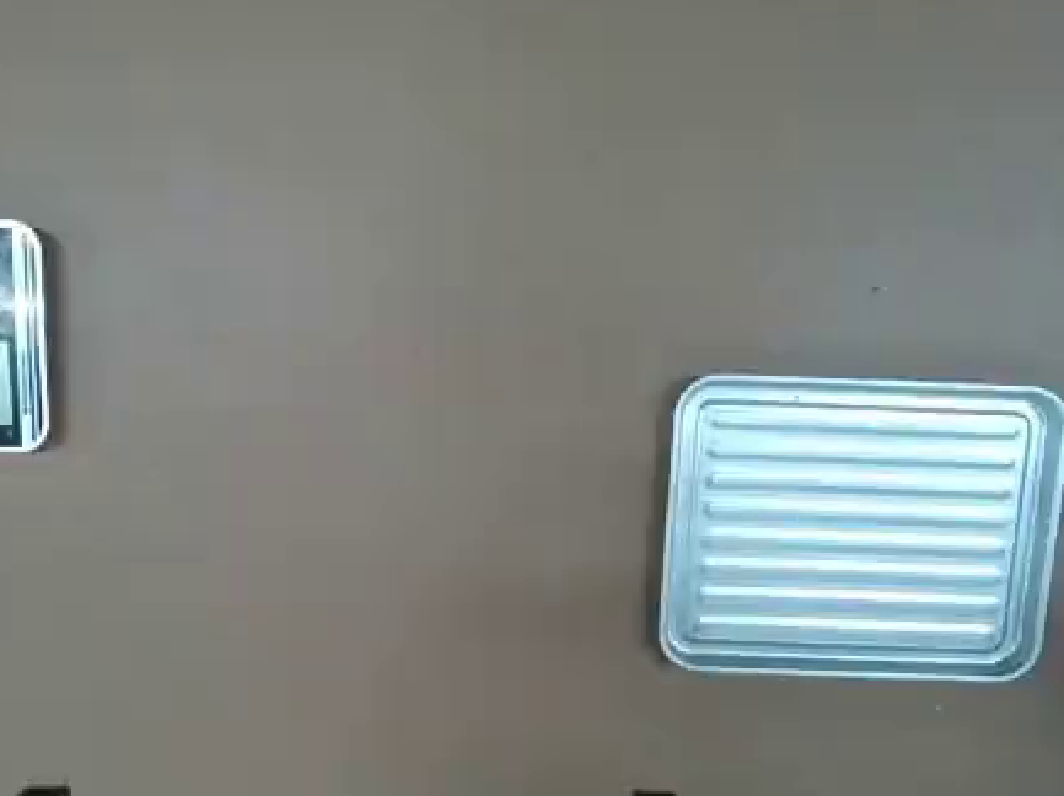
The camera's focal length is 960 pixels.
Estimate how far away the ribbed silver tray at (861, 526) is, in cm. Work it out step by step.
Physical size ≈ 25.8 cm
Edges: (666, 520), (1054, 536)
Size in the image = sqrt((1054 - 666)^2 + (536 - 520)^2) = 388 px
Distance from the camera = focal length * physical size / size in the image = 960 * 25.8 / 388 = 63.8 cm
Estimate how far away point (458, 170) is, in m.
0.609
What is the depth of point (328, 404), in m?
0.632
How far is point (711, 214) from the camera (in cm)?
61.0
